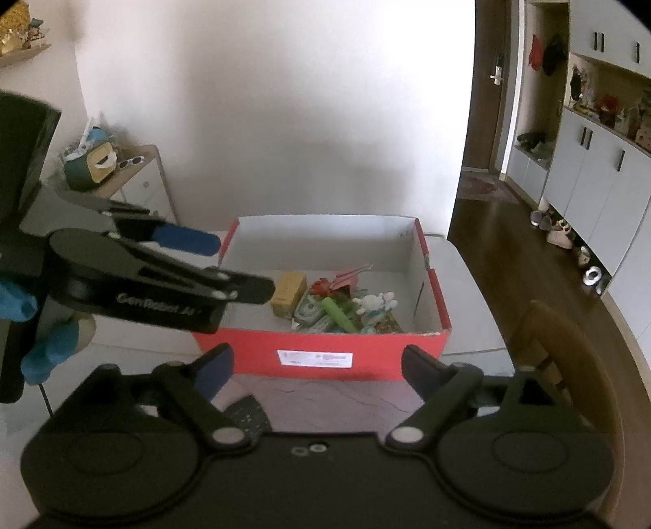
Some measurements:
1. How far is the tissue holder seen at [95, 162] from me, looking through this camera (m)? A rough figure will do. Tell me briefly.
0.79 meters from the camera.
2. Tell me how far into the scene the yellow block seen at [289, 291] sits, measured from the camera. [m] A rough figure will do. Answer in a sentence.
That's 0.42 meters.
3. Which object, the spot at pixel [118, 121] or the spot at pixel [364, 351], has more distance to the camera? Answer in a sentence.
My answer is the spot at pixel [118, 121].
4. Is the green tube seen at [337, 313] more remote from the camera than the red cardboard box seen at [321, 358]? Reply YES or NO.
YES.
5. Guess how far the spot at pixel [563, 164] is from the lens. [m] A rough figure will do. Answer in a sentence.
The spot at pixel [563, 164] sits about 1.51 meters away.
6. How far into the scene is the spot at pixel [261, 45], counting from the camera (m)? A rough figure will do. Tell me briefly.
Roughly 0.80 meters.
7. How far from the camera would you say the spot at pixel [422, 329] is (m)? A rough figure will do. Tell me briefly.
Around 0.36 meters.
